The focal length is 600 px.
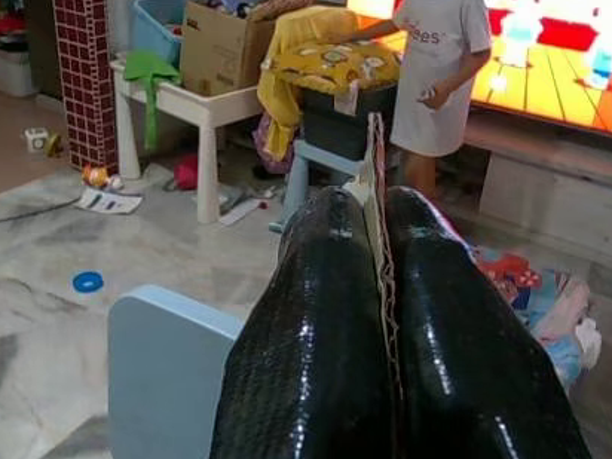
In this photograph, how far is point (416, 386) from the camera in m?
0.06

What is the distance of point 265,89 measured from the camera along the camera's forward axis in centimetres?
161.5

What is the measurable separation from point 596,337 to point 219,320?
2.442 feet

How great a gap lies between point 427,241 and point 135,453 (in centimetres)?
55.4

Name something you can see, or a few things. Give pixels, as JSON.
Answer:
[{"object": "child", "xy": [434, 36]}]

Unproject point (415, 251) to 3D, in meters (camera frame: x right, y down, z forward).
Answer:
(0.013, 0.003, 0.072)

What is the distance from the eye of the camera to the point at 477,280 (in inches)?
2.73

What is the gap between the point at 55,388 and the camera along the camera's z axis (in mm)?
1227

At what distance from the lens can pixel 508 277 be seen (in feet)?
4.24

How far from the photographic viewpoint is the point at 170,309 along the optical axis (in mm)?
498

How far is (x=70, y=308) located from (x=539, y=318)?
1.04 m

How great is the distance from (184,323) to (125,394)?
11.2 centimetres

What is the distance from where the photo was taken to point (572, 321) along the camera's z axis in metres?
1.08

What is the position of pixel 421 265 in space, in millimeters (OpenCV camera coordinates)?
(13, 4, 70)

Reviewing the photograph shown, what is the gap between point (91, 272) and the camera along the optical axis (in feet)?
5.09
